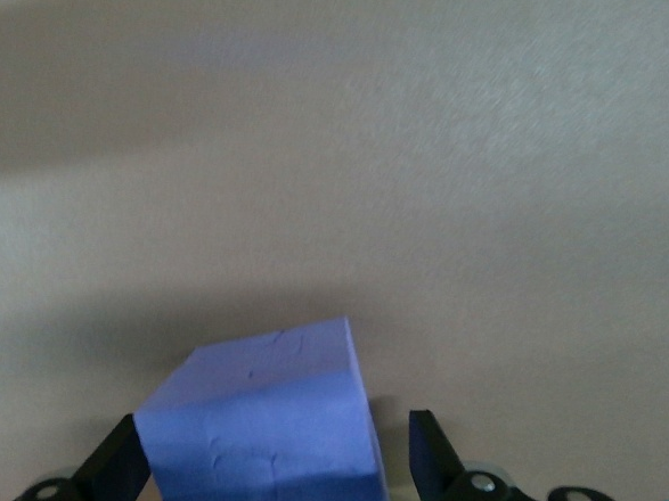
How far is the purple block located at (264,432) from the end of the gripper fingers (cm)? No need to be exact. My estimate: 5 cm.
